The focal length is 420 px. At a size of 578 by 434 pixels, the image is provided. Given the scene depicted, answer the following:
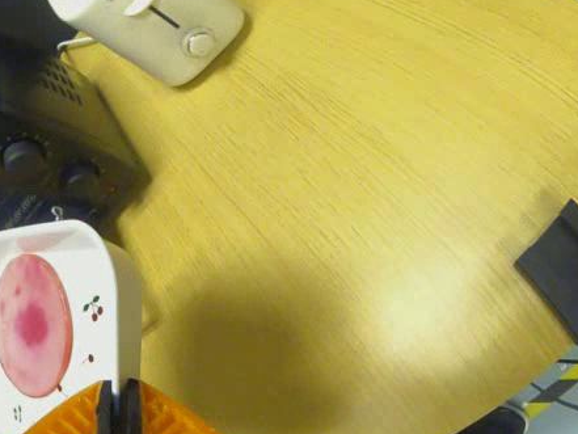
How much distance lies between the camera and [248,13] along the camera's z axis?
43.5 centimetres

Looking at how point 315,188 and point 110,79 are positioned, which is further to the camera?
point 110,79

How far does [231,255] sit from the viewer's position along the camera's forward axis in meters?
0.331

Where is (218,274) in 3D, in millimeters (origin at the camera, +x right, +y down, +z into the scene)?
(-55, 52, 331)

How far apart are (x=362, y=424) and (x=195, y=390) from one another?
137 mm

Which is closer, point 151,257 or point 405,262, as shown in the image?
point 405,262

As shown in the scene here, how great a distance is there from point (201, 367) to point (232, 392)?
3.7 centimetres

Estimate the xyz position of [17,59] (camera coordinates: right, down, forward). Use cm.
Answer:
(-27.5, -20.0, 35.3)

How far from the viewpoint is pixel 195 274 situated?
34.1 cm

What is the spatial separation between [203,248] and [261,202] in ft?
0.215

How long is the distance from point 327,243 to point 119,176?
8.25 inches

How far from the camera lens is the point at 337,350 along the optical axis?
262 mm

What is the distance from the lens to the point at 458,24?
298 millimetres

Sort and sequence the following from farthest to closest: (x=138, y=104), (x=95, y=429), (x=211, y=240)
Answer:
(x=138, y=104), (x=211, y=240), (x=95, y=429)

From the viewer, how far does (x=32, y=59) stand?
1.255 ft

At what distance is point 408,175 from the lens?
28.5 centimetres

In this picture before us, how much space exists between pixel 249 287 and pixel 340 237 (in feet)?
0.263

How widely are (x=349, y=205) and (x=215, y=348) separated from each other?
15.4cm

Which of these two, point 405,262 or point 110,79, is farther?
point 110,79

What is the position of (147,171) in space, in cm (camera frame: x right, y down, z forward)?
(-14.6, -5.6, 42.1)

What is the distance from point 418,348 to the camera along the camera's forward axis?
23.8 centimetres

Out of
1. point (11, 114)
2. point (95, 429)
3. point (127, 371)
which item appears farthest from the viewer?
point (11, 114)

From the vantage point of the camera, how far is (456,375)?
8.63 inches
